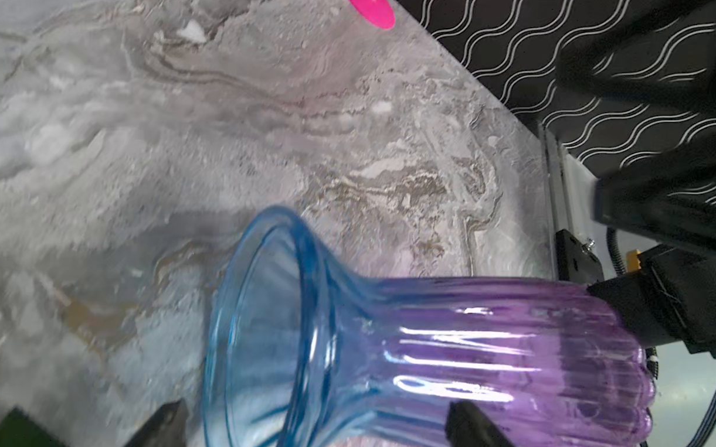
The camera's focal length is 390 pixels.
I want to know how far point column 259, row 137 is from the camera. Its depth is about 26.4 centimetres.
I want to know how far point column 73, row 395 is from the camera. Its depth is about 15.0 centimetres.
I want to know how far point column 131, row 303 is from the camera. Its depth is about 17.6 centimetres.
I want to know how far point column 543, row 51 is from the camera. Its depth is about 54.5 centimetres.
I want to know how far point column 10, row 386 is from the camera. Its depth is about 13.9 centimetres.
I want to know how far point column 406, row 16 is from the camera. Its depth is about 49.2 centimetres.
